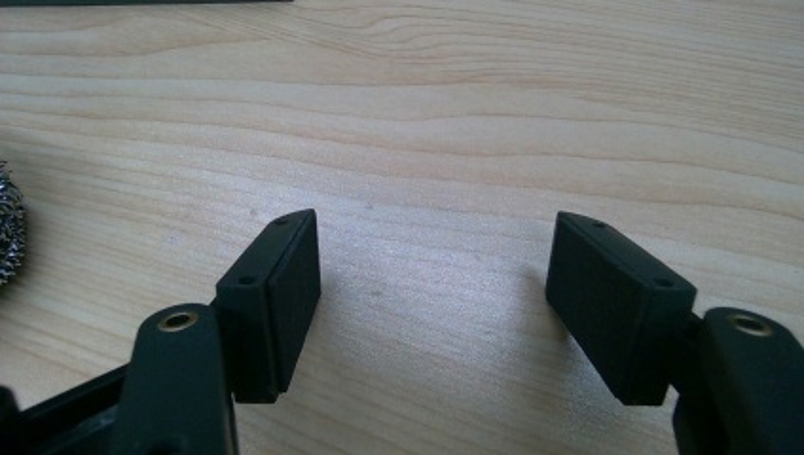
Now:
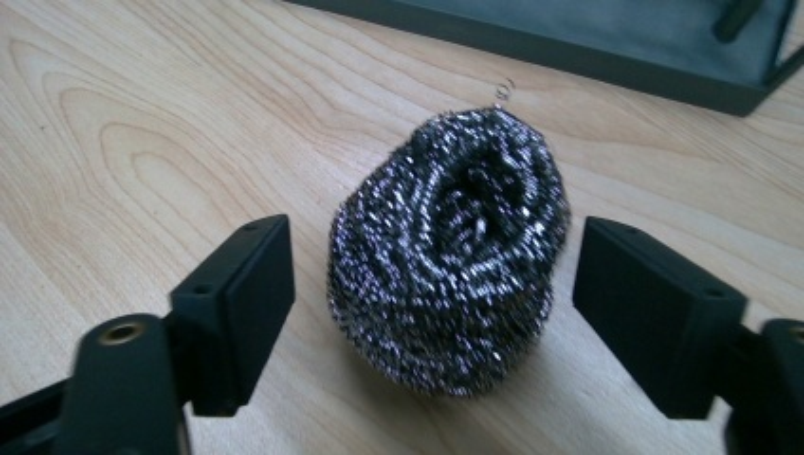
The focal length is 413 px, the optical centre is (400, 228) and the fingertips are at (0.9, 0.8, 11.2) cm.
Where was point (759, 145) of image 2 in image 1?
[304, 17]
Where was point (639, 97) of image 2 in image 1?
[200, 8]
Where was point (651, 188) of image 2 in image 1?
[203, 76]
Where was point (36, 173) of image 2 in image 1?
out of view
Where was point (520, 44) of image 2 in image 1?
out of view
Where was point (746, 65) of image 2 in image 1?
out of view
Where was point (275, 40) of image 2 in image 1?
out of view
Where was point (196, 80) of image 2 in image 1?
out of view
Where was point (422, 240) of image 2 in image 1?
out of view
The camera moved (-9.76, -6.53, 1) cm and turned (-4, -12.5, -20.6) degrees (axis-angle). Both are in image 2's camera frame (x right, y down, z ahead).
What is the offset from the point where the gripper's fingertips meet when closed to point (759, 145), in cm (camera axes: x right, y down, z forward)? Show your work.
Match in image 1: (304, 17)
Lens distortion: small
Without the rotation = (304, 17) rotated by (4, 12.5, 20.6) degrees = (480, -24)
Parallax in x = 480 - 759 = -279 px
Pixels from centre = 480 - 400 = 80 px
Depth = (focal length * move right - pixels from centre * move ahead) / parallax = (413 * (-9.76) - 80 * 1) / (-279) = (-4030.88 - 80) / (-279) = -4110.88 / (-279) = 14.7 cm
Right of the camera = (x - centre x) * depth / focal length = (759 - 400) * 14.7 / 413 = 12.8 cm
Down from the camera = (y - centre y) * depth / focal length = (145 - 228) * 14.7 / 413 = -3.0 cm
Offset = (right, down, depth) - fingertips = (12.8, -3.0, 14.7) - (0.9, 0.8, 11.2) = (11.9, -3.8, 3.5) cm
Between the fingers? no
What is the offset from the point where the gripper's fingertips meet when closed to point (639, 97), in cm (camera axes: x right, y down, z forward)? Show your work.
Match in image 1: (200, 8)
Lens distortion: small
Without the rotation = (200, 8) rotated by (4, 12.5, 20.6) degrees = (385, -57)
Parallax in x = 385 - 639 = -254 px
Pixels from centre = 385 - 400 = -15 px
Depth = (focal length * move right - pixels from centre * move ahead) / parallax = (413 * (-9.76) - (-15) * 1) / (-254) = (-4030.88 - (-15)) / (-254) = -4015.88 / (-254) = 15.8 cm
Right of the camera ≈ 9.3 cm
Down from the camera ≈ -5.1 cm
Offset = (right, down, depth) - fingertips = (9.3, -5.1, 15.8) - (0.9, 0.8, 11.2) = (8.4, -5.9, 4.6) cm
Between the fingers? no
